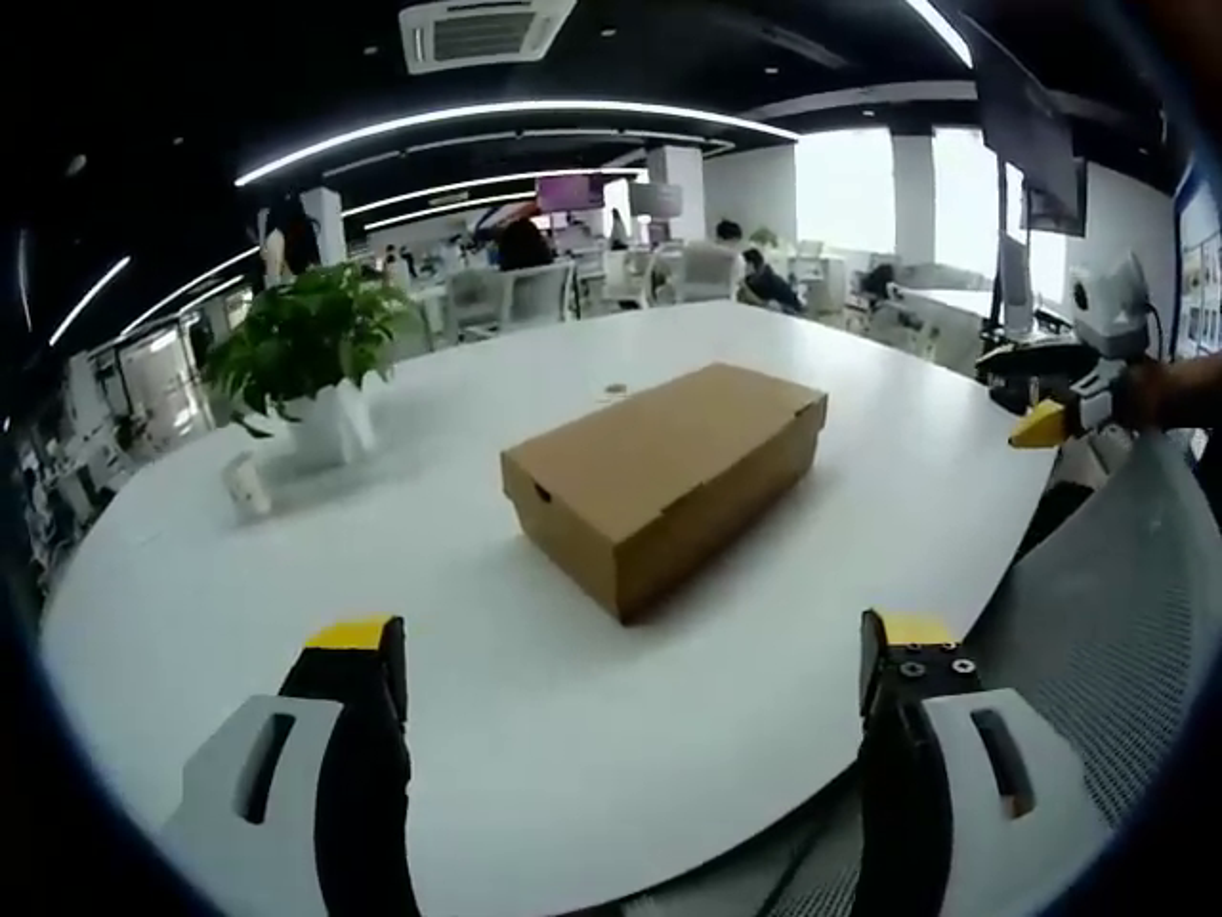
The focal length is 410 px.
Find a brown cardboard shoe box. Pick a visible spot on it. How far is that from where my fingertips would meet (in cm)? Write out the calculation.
Where the fingertips would meet: at (619, 600), depth ≈ 12.4 cm
Brown cardboard shoe box: at (642, 486), depth ≈ 28.0 cm
Ahead = object depth - fingertip depth = 28.0 - 12.4 = 15.6 cm
Right of the fingertips ≈ 1.3 cm
Down from the fingertips ≈ -2.1 cm
Total distance = sqrt(ahead^2 + right^2 + down^2) = sqrt(15.6^2 + 1.3^2 + (-2.1)^2) = 15.8 cm
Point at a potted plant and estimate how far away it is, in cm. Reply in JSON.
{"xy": [316, 333], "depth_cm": 41.7}
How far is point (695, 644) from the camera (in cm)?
26.1
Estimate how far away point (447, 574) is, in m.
0.332
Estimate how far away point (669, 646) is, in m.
0.262
